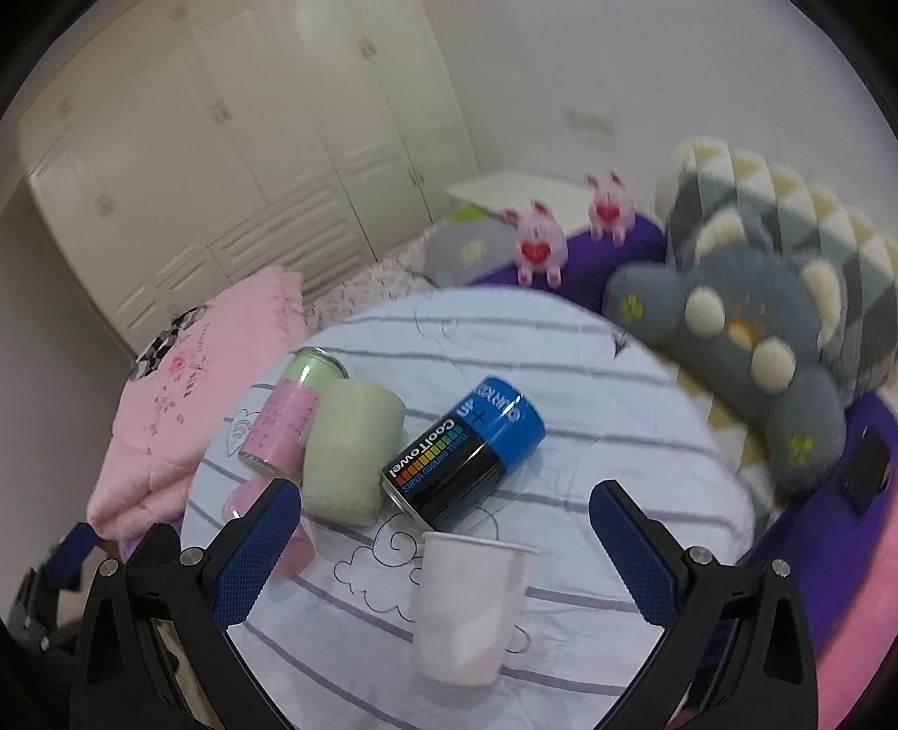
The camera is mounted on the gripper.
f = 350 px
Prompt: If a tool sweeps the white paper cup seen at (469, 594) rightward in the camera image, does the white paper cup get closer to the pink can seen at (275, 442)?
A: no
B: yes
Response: A: no

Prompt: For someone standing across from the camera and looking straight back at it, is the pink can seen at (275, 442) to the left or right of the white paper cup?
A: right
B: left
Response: A: right

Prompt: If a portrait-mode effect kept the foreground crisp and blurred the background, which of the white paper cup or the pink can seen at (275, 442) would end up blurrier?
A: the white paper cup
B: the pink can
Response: B: the pink can

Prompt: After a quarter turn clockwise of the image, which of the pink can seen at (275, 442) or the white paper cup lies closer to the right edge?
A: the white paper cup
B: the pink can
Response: B: the pink can

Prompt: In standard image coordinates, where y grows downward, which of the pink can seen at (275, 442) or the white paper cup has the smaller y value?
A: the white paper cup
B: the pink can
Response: B: the pink can

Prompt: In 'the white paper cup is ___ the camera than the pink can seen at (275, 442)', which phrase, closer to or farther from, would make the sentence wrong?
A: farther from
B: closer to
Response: A: farther from

